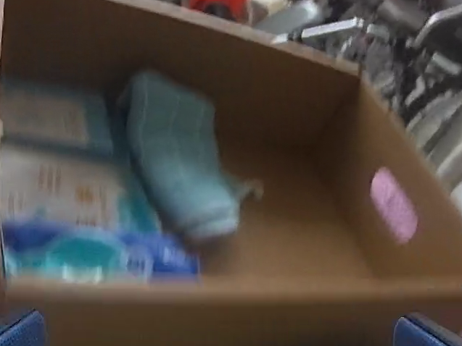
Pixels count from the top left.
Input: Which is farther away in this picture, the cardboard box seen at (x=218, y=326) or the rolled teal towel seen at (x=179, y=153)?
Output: I'd go with the rolled teal towel.
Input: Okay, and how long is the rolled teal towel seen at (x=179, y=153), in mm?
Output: Around 148 mm long.
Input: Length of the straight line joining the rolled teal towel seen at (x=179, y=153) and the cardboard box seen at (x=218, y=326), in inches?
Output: It's about 8.1 in.
